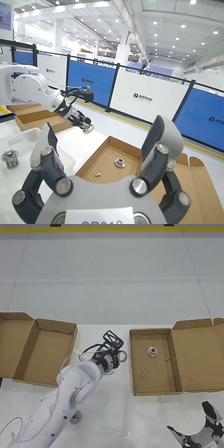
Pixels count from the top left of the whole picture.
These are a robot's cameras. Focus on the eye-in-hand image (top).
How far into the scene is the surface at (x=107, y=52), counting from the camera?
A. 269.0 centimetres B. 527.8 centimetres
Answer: B
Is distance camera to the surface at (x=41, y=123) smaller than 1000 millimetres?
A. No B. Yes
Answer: B
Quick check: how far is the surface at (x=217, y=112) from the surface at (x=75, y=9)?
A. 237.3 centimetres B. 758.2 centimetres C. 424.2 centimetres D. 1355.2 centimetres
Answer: C
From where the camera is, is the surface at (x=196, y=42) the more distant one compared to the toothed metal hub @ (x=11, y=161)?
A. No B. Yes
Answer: B
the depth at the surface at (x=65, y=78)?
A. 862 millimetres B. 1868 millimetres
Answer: B
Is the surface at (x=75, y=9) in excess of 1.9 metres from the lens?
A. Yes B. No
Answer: A
